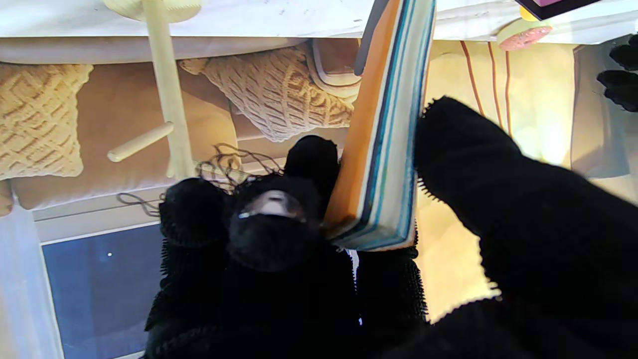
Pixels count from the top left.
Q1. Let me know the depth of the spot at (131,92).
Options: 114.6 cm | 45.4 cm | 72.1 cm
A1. 45.4 cm

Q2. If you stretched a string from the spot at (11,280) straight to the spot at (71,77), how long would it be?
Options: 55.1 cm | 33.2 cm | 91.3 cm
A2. 33.2 cm

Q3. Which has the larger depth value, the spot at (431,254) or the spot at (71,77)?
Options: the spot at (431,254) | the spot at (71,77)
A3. the spot at (431,254)

